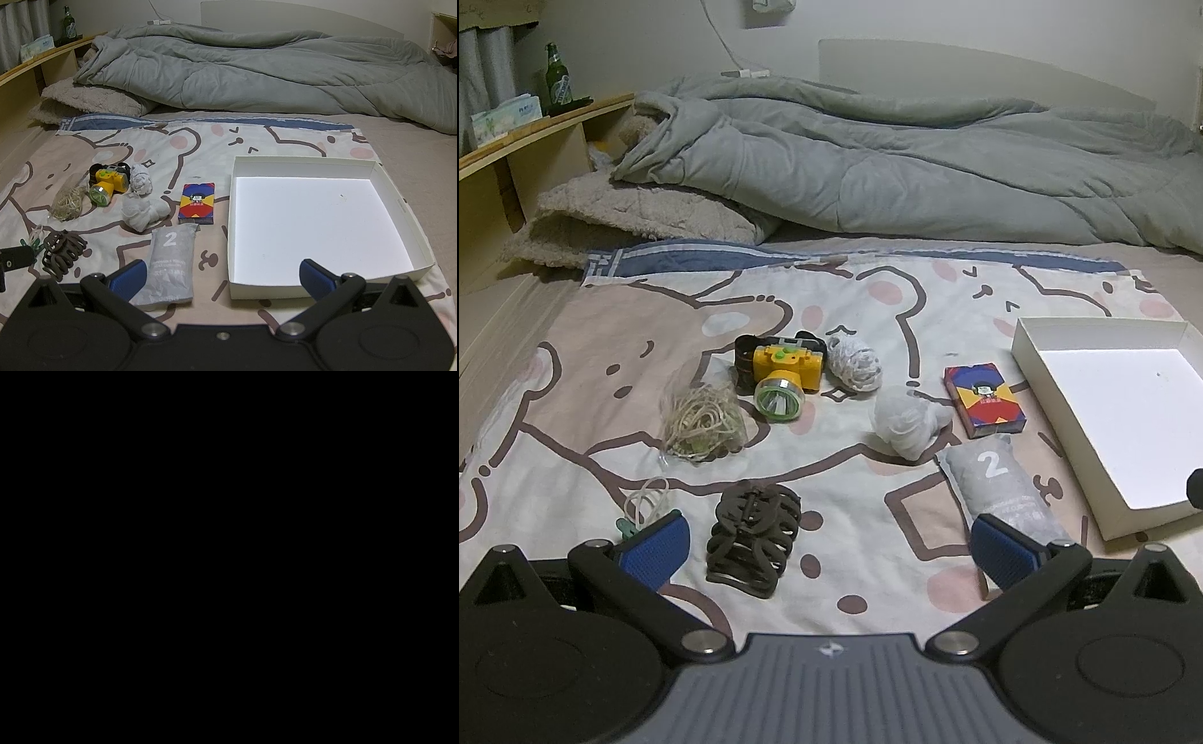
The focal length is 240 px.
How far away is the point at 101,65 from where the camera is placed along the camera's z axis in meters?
0.640

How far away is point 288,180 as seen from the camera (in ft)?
1.555

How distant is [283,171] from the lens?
0.476 m

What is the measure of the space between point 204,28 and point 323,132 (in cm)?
85.8

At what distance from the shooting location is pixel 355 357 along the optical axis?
0.038 metres

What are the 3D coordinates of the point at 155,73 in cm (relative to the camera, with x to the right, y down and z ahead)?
(-24.5, -38.8, 72.2)

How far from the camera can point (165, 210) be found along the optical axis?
400mm

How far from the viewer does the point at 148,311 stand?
0.901 ft

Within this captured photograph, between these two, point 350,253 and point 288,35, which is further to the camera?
point 288,35

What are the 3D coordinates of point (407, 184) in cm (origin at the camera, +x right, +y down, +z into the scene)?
(46.0, -1.2, 47.9)

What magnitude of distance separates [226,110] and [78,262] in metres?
0.639

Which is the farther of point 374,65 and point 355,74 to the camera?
point 374,65

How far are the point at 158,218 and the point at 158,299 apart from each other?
0.515 feet

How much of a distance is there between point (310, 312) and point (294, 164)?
428 millimetres

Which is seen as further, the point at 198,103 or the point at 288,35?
the point at 288,35

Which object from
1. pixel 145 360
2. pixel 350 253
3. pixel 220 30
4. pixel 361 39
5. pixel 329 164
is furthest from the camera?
pixel 220 30

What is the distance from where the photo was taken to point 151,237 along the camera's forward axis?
0.374 meters

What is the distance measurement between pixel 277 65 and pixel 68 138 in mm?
740

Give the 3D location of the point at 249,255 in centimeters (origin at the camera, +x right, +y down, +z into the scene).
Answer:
(3.2, 10.5, 34.5)

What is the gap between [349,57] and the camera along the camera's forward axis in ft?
2.762

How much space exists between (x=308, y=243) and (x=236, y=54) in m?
0.760

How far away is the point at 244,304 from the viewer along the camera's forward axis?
0.286m

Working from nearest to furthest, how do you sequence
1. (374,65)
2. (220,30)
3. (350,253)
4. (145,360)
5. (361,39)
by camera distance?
(145,360)
(350,253)
(374,65)
(361,39)
(220,30)
